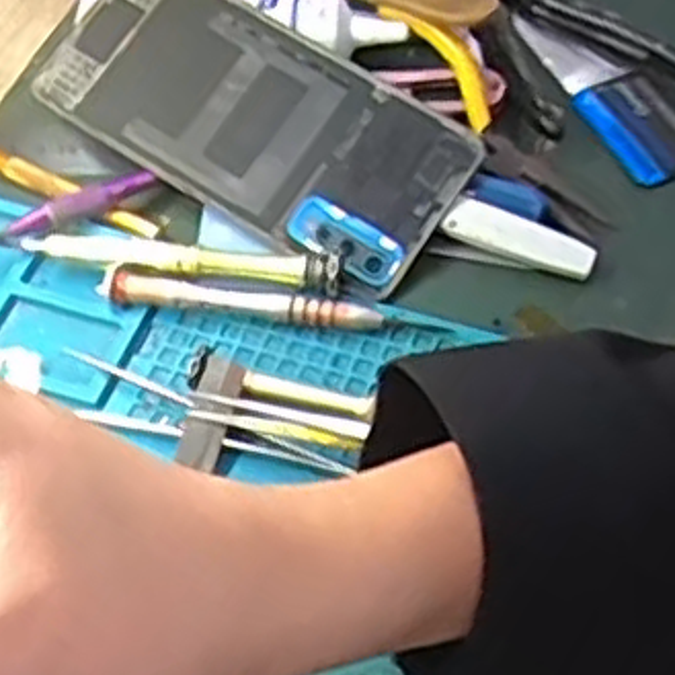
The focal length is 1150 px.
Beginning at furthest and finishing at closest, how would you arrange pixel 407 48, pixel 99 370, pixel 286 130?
pixel 407 48 → pixel 286 130 → pixel 99 370

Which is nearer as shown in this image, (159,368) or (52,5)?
(159,368)

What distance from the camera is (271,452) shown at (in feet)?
1.190

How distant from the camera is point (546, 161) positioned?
43.0 cm

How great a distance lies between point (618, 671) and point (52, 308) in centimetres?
22.5

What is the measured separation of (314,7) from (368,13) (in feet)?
0.080

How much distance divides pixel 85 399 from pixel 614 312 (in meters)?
0.184

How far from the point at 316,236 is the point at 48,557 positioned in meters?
0.232

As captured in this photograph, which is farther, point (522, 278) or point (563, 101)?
point (563, 101)

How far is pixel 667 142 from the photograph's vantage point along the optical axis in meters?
0.445

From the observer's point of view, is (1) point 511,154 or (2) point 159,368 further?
(1) point 511,154

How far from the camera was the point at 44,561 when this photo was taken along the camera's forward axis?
198mm

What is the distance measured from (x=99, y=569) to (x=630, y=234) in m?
0.275

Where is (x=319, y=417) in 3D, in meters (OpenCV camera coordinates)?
(-0.006, 0.025, 0.357)

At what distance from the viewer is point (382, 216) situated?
0.416 metres

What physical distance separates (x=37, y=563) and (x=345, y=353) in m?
0.202

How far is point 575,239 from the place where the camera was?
410 millimetres

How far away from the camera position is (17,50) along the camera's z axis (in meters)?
0.491

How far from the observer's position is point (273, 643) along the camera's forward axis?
21.9 cm

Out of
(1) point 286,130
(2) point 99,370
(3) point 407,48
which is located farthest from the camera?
(3) point 407,48

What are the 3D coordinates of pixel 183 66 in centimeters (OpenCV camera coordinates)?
(-5.8, -10.1, 43.9)

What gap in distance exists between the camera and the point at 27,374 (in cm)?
38.5

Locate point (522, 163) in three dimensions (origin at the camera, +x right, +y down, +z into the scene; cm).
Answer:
(6.9, -6.5, 42.9)
